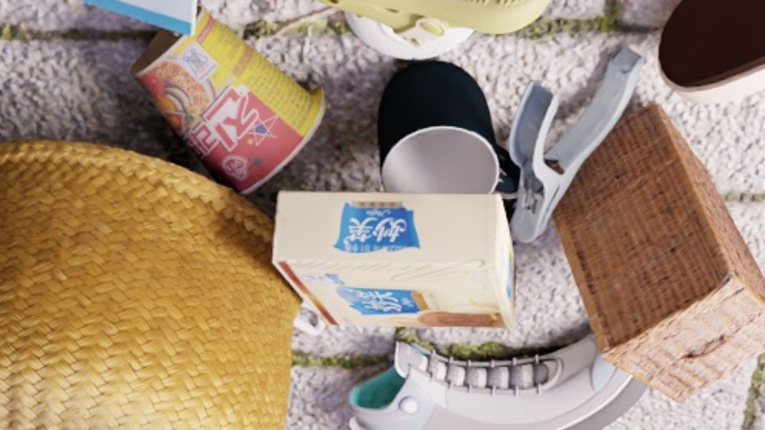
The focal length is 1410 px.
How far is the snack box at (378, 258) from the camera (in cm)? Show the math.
Edges: (272, 257), (513, 262)
Real size ≈ 17.7 cm
Size in pixels = sqrt((513 - 272)^2 + (262 - 257)^2) = 241 px
Depth = focal length * real size / size in pixels = 1410 * 17.7 / 241 = 103.6 cm
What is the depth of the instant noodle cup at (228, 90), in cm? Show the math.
Edges: (148, 43), (297, 154)
Real size ≈ 13.1 cm
Size in pixels = sqrt((297 - 148)^2 + (154 - 43)^2) = 186 px
Depth = focal length * real size / size in pixels = 1410 * 13.1 / 186 = 99.3 cm
